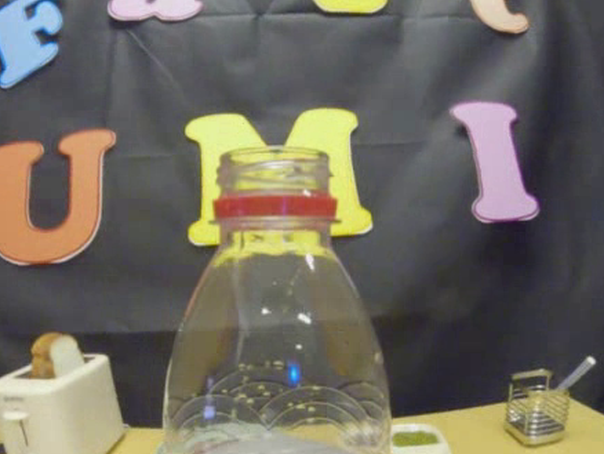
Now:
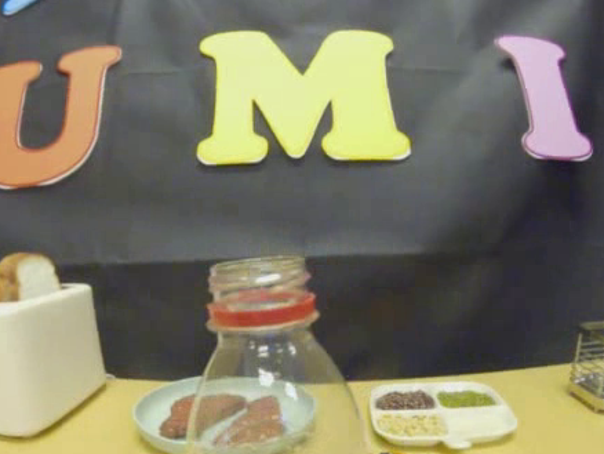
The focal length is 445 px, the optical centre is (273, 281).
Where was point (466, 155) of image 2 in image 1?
[422, 223]
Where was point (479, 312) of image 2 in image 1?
[435, 359]
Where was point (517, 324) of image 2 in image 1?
[471, 367]
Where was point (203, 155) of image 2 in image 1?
[193, 237]
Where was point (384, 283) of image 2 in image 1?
hidden
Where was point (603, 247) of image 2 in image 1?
[551, 294]
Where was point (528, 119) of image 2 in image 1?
[478, 186]
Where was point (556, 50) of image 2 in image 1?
[509, 112]
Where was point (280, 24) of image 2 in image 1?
[256, 104]
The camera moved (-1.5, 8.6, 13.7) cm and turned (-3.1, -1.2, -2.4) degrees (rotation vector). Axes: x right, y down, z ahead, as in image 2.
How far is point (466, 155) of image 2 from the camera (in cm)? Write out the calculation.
Same point in image 1: (422, 223)
Lens distortion: too large to triangulate
Depth by eye ~ 67.7 cm
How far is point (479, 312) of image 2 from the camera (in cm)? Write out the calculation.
Same point in image 1: (435, 359)
Lens distortion: too large to triangulate
Depth by eye ~ 69.4 cm
